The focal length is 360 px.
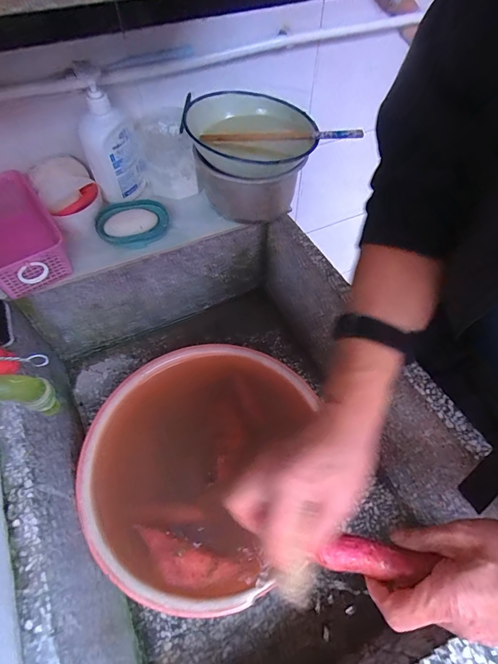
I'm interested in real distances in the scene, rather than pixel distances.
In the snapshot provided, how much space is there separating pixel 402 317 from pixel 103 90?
1.667 feet

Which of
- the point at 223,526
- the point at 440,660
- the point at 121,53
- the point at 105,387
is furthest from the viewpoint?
the point at 105,387

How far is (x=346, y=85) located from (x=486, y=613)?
0.830 metres

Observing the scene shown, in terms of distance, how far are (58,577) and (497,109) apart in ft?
1.872

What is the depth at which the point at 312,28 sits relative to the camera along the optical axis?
62.0cm

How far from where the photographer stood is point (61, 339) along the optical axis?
0.651 metres

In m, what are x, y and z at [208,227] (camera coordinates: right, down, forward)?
(-0.067, -0.173, 0.601)

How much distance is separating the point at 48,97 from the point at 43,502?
52.2 cm

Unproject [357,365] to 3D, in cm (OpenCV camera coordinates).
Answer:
(9.2, 2.9, 30.7)

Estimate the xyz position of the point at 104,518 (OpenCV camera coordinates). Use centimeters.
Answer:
(-18.4, 23.6, 46.1)

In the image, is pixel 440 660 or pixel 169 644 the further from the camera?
pixel 169 644

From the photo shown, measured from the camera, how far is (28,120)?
20.23 inches

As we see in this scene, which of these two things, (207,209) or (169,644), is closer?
(169,644)

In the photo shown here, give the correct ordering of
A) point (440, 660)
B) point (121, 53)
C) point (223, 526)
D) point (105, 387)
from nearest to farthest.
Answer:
point (440, 660)
point (223, 526)
point (121, 53)
point (105, 387)

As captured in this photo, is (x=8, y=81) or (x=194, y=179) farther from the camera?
(x=194, y=179)

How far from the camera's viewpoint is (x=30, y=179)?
22.19 inches

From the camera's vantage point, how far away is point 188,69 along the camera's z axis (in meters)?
0.560

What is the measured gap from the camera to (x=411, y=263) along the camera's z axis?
307 millimetres

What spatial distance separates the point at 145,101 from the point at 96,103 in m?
0.088

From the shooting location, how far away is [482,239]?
1.063ft

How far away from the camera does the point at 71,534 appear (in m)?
0.414

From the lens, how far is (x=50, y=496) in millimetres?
409

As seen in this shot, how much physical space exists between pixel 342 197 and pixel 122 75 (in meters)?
0.616
